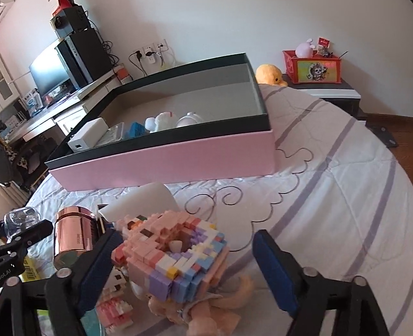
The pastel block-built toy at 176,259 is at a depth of 7.8 cm.
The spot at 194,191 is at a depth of 18.0 cm.
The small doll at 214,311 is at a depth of 8.4 cm.
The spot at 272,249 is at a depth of 8.5 cm.
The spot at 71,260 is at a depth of 12.0 cm.
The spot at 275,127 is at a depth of 21.7 cm.
